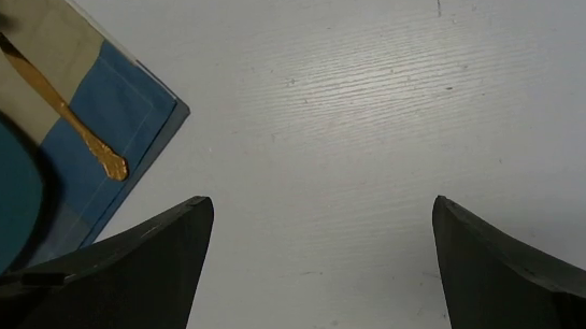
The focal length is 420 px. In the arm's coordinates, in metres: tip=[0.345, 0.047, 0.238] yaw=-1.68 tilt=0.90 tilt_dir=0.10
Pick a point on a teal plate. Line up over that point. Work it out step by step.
Teal plate: at (17, 174)
Where the gripper would land: (398, 177)
Error right in the image ~ -0.402 m
Error up in the image ~ -0.004 m
Image right, in the arm's axes = (cos(yaw), sin(yaw)) = (cos(-1.68), sin(-1.68)) = (-0.109, -0.994)
Image up, in the arm's axes = (-sin(yaw), cos(yaw)) = (0.994, -0.109)
Move = error right * image right + error up * image up = -0.402 * (-0.109, -0.994) + (-0.004) * (0.994, -0.109) = (0.040, 0.400) m
New position = tip + move = (0.345, 0.047) + (0.040, 0.400) = (0.385, 0.447) m
Length of the move = sqrt(0.040**2 + 0.400**2) = 0.402 m
Lined up before moving (within 0.02 m)? 0.402 >= 0.02, so no
